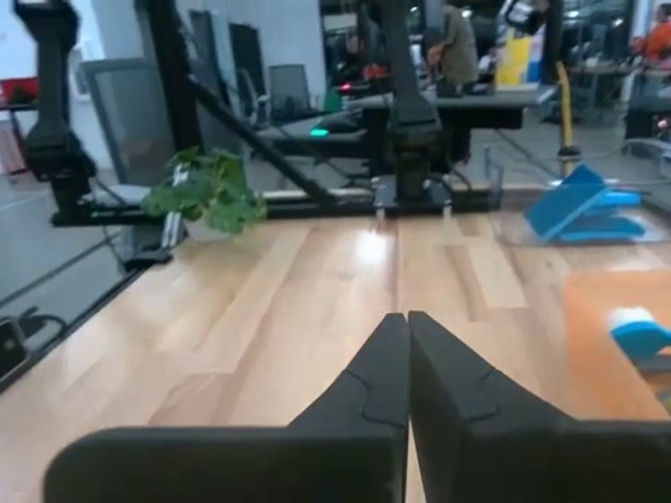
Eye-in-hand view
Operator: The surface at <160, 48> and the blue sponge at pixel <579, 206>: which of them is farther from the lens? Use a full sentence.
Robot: Comparing the surface at <160, 48> with the blue sponge at pixel <579, 206>, the object at greater depth is the surface at <160, 48>.
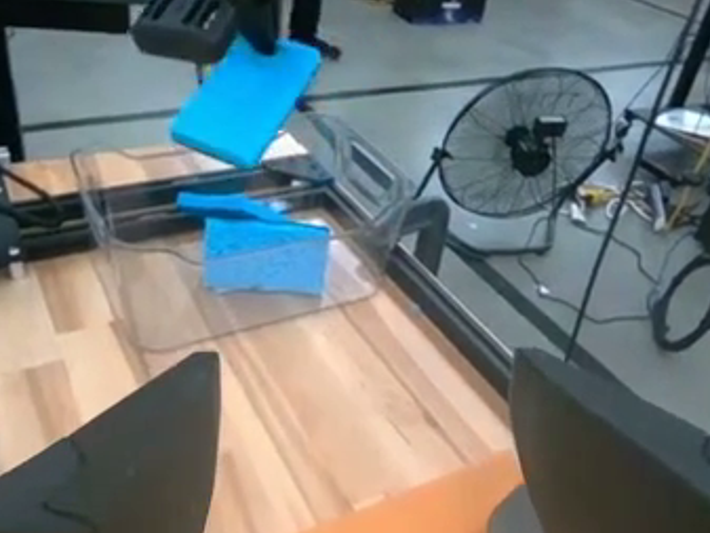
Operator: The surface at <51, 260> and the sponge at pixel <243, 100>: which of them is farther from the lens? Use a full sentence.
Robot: Comparing the surface at <51, 260> with the sponge at pixel <243, 100>, the object at greater depth is the surface at <51, 260>.
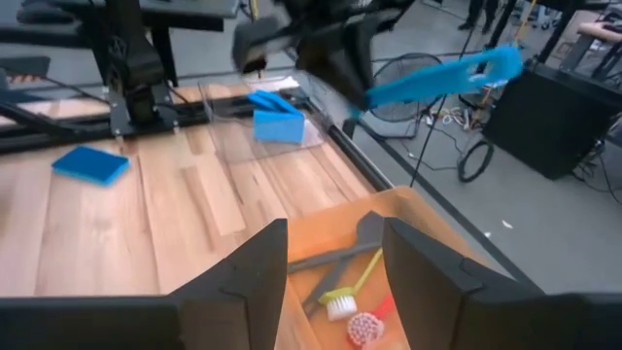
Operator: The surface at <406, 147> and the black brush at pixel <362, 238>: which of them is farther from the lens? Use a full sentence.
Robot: Comparing the surface at <406, 147> with the black brush at pixel <362, 238>, the object at greater depth is the surface at <406, 147>.
